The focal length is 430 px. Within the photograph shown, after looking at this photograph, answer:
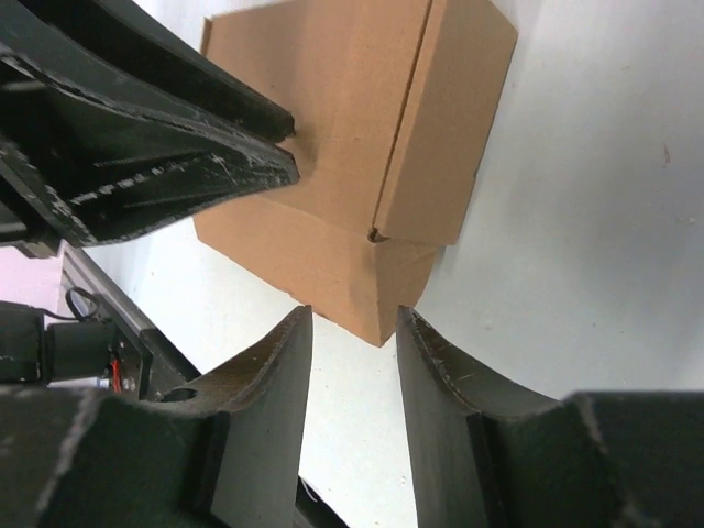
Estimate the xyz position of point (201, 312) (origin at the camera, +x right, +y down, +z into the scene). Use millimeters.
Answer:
(-131, 42, 367)

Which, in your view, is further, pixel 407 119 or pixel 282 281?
pixel 282 281

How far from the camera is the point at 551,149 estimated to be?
167 millimetres

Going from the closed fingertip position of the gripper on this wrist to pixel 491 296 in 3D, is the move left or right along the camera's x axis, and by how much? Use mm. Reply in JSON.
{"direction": "right", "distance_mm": 58}

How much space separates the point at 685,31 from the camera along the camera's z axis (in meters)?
0.140

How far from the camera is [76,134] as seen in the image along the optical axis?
5.35 inches

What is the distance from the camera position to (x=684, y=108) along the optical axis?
5.45 inches

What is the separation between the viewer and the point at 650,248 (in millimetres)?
142

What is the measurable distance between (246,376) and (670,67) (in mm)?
163

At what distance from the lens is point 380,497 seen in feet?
0.720

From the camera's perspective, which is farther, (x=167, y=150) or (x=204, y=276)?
(x=204, y=276)

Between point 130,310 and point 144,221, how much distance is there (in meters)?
0.352

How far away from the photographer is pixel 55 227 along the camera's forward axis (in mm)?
152

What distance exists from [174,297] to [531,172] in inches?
13.59

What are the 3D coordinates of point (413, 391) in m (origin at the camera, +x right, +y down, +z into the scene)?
(0.014, 0.032, 0.107)

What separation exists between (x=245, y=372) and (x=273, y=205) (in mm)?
124

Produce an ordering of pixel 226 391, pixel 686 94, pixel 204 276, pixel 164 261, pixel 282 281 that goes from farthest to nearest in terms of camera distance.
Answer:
pixel 164 261, pixel 204 276, pixel 282 281, pixel 686 94, pixel 226 391

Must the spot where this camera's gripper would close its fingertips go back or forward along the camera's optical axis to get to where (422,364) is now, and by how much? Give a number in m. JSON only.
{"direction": "back", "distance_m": 0.056}

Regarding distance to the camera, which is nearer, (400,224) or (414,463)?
(414,463)

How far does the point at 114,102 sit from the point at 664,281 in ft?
0.591

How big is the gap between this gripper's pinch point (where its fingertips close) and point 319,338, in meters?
0.115

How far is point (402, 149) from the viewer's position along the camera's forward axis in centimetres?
15.0

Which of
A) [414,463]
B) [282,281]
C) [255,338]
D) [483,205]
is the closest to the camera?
[414,463]

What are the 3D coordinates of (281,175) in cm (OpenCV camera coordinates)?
(-2.9, -3.4, 16.8)

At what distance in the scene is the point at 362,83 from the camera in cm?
16.4

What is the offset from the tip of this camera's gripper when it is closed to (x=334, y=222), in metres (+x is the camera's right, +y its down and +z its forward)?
(-0.007, -0.033, 0.022)

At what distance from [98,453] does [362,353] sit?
0.204 metres
